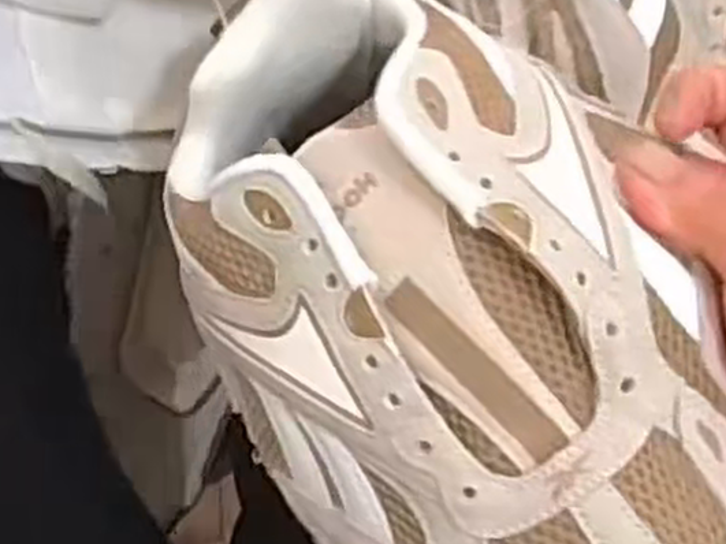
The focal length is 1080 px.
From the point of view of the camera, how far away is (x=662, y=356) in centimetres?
29.3

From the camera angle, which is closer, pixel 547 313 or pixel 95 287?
pixel 547 313

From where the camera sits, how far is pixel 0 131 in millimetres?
361

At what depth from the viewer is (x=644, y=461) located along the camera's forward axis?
11.06 inches

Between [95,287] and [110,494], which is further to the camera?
[95,287]

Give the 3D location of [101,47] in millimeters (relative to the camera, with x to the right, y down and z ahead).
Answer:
(-92, -79, 384)

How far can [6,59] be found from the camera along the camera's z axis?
0.362 m

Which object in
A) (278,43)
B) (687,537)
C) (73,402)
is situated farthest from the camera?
(73,402)

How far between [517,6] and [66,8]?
20.5 cm

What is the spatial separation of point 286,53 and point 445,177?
0.281ft

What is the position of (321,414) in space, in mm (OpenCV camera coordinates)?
(-11, 40, 300)

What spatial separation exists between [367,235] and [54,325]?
0.204 meters

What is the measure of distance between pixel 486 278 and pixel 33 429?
23.3 cm

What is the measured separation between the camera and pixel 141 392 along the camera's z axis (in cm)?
53.3

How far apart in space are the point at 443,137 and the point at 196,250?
8.6 cm

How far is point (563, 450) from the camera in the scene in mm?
279

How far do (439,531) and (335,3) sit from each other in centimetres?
16.7

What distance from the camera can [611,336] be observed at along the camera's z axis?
0.281 metres

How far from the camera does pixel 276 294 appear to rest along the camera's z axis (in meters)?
0.302

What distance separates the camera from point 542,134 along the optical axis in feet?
1.008

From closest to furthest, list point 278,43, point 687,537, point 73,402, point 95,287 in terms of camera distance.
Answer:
point 687,537 → point 278,43 → point 73,402 → point 95,287

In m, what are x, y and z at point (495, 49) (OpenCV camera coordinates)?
(0.040, -0.067, 0.329)

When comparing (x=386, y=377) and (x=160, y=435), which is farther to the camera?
(x=160, y=435)
